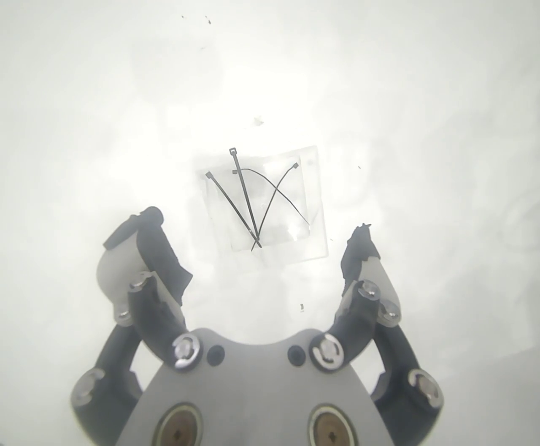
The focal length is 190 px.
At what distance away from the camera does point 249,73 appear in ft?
0.54

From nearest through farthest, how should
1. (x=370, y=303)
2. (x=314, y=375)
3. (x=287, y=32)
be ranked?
(x=314, y=375), (x=370, y=303), (x=287, y=32)

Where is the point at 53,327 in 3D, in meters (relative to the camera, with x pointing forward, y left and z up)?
(0.224, 0.245, -0.126)

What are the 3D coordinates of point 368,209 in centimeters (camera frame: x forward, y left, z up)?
(19.9, -11.5, 1.3)

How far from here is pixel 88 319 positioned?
22.2 centimetres

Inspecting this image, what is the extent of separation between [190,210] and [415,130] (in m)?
0.23

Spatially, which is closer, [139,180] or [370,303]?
[370,303]

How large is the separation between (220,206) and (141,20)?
0.16 m

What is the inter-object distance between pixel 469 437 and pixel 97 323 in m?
0.56

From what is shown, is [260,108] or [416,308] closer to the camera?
[260,108]

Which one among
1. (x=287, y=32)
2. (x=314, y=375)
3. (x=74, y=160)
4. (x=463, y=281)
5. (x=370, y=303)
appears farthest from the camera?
(x=463, y=281)

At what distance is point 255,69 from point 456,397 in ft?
1.60

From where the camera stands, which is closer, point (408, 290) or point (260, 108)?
point (260, 108)

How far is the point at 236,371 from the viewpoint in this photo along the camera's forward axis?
0.06 metres

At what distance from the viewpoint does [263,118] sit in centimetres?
17.4

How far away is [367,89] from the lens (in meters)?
0.17

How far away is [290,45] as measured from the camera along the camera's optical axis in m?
0.16

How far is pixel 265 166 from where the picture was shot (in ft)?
0.60

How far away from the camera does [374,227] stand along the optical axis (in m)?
0.20

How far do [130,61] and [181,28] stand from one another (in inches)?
2.00

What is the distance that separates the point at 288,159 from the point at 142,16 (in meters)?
0.17

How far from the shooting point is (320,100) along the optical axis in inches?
6.73

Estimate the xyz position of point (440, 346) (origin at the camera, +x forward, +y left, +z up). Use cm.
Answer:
(24.6, -23.6, -16.4)
